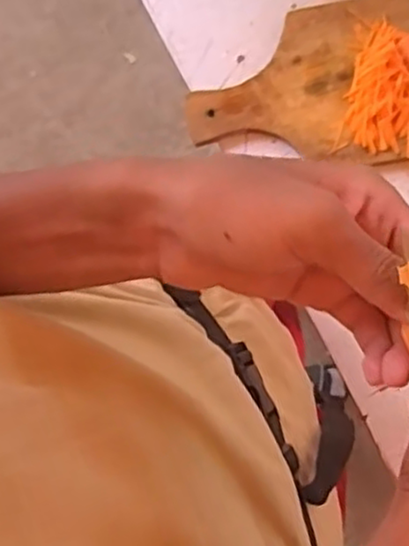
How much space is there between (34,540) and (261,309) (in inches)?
11.37

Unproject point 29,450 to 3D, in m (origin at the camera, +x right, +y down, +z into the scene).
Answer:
(-0.060, 0.062, 0.268)

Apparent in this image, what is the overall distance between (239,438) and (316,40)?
41.7 cm

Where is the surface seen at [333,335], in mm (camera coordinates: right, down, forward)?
(122, 58, 656)

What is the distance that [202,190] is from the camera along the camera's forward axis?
25.6 centimetres

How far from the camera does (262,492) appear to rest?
0.39 meters

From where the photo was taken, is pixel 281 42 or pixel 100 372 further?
pixel 281 42

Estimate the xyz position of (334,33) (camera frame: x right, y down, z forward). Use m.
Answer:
(0.125, -0.231, 0.654)

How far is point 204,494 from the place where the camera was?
357mm

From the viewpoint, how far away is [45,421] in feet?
0.94

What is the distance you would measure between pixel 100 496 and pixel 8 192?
0.13m

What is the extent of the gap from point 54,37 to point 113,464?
4.588 feet

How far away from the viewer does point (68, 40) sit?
1.55 metres

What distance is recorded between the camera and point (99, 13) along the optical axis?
4.998 feet

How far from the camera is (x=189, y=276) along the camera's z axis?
0.28 meters

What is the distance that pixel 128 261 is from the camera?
29.5cm

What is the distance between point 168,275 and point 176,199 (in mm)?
41

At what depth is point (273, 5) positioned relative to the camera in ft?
2.22

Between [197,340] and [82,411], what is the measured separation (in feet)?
0.39

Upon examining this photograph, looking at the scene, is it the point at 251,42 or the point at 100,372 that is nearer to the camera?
the point at 100,372
